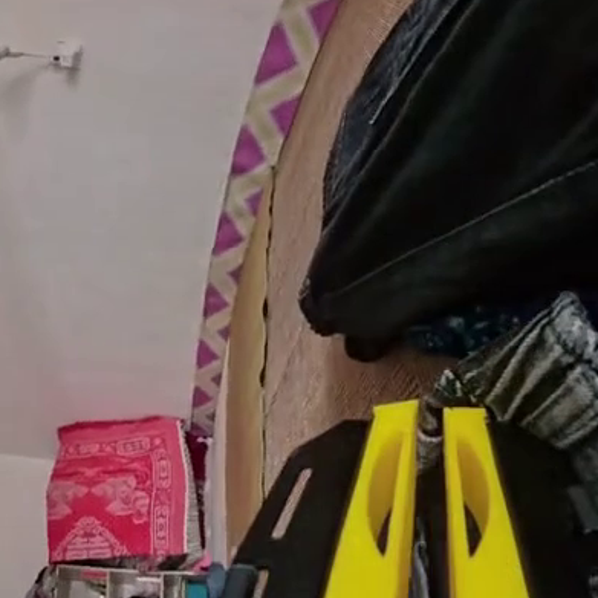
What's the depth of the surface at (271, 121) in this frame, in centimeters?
168.8 centimeters
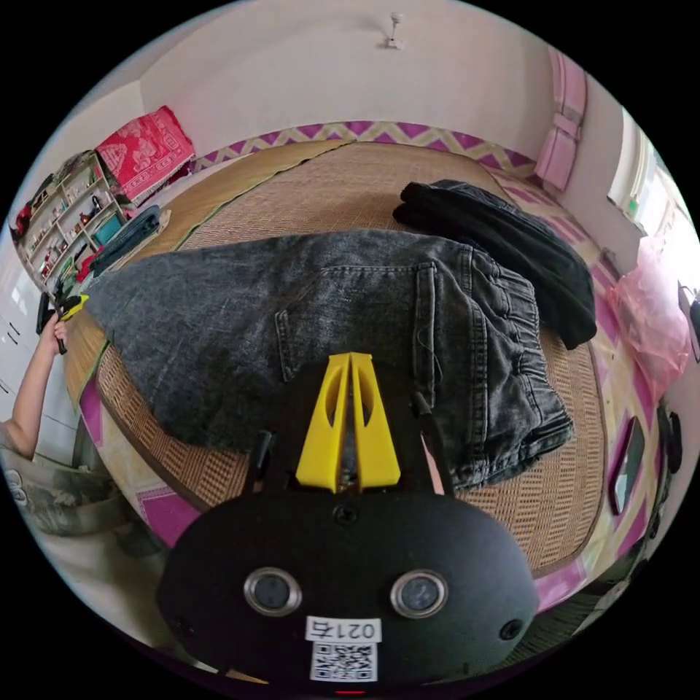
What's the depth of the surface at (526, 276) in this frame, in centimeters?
22.3 centimeters
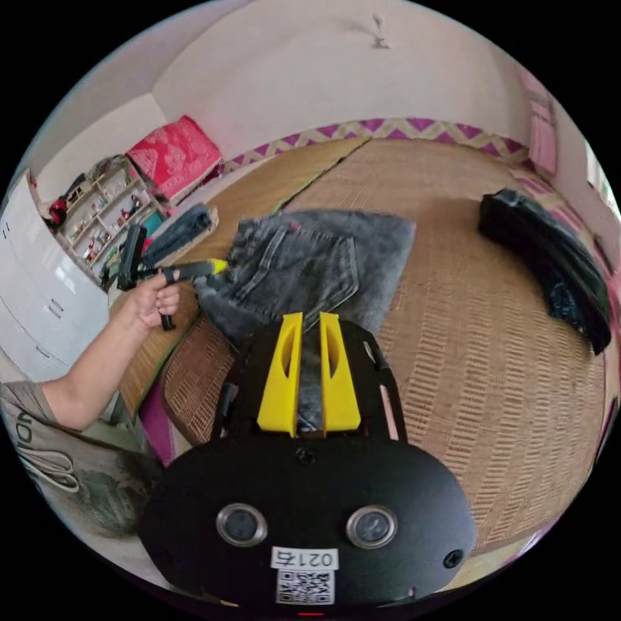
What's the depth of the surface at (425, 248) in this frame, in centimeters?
28.4 centimeters
